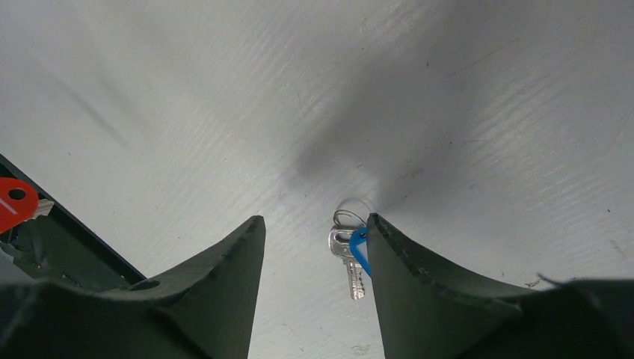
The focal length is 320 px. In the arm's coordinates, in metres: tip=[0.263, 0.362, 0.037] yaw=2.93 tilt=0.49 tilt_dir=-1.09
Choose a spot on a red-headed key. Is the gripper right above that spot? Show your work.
Red-headed key: pixel (19, 194)
Where the gripper would land: (326, 201)
Offset right in the picture: about -0.144 m
Offset up in the picture: about 0.007 m
Picture right, in the arm's axes = (cos(yaw), sin(yaw)) = (cos(2.93), sin(2.93)) = (-0.978, 0.210)
Picture up, in the arm's axes = (-sin(yaw), cos(yaw)) = (-0.210, -0.978)
Move = offset right * picture right + offset up * picture up = -0.144 * (-0.978, 0.210) + 0.007 * (-0.210, -0.978) = (0.139, -0.037) m
New position = tip + move = (0.263, 0.362) + (0.139, -0.037) = (0.402, 0.325) m
Distance to move = sqrt(0.139^2 + (-0.037)^2) = 0.144 m
Lined up (within 0.02 m)? 0.144 >= 0.02, so no
